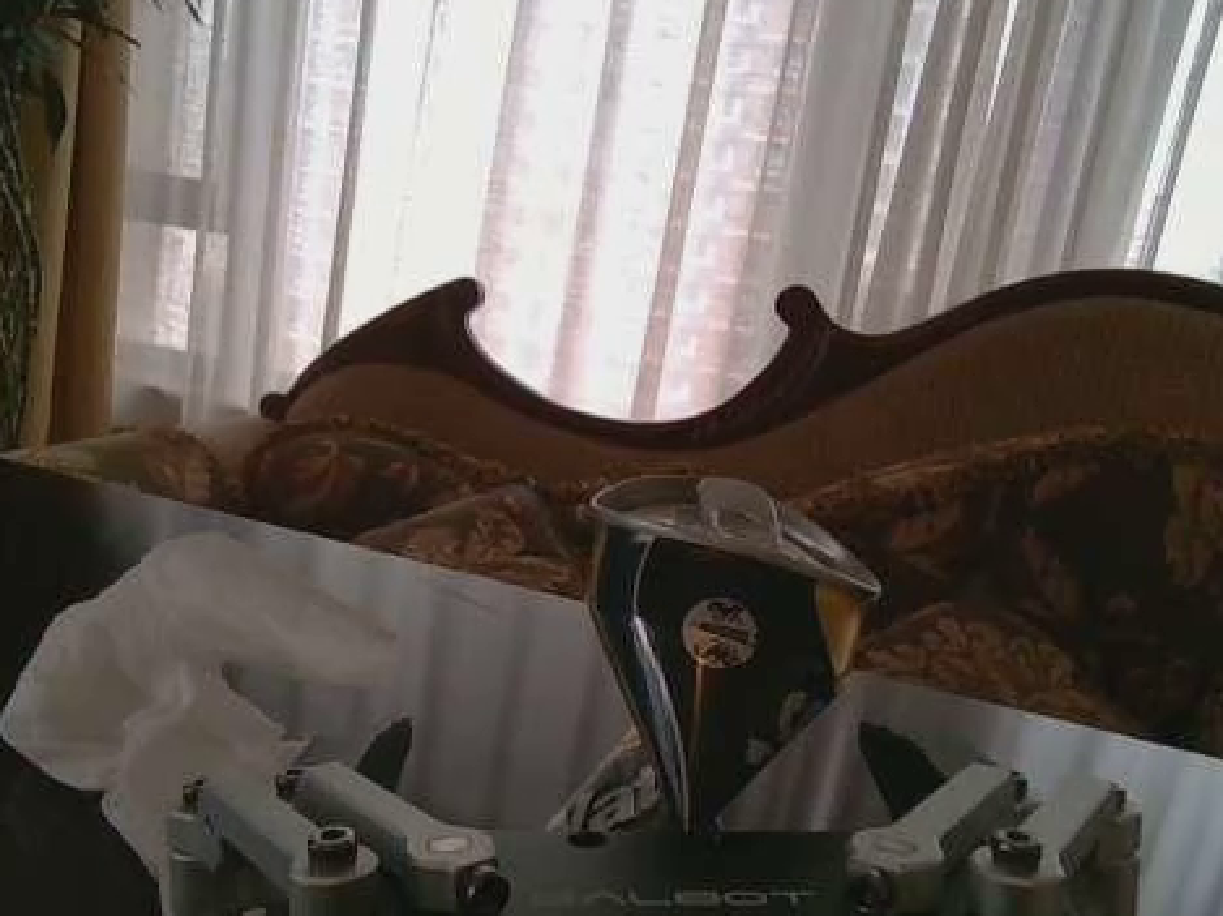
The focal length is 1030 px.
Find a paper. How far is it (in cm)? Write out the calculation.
Location: (194, 656)
Opposite edges: (65, 784), (304, 578)
Apparent size = sqrt((304 - 65)**2 + (784 - 578)**2) = 316 px
Physical size ~ 7.0 cm
Depth = focal length * physical size / apparent size = 1030 * 7.0 / 316 = 22.8 cm
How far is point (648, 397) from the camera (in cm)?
223.1
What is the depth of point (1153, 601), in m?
1.212
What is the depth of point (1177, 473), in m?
1.222
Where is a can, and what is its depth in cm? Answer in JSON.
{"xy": [705, 648], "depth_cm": 16.5}
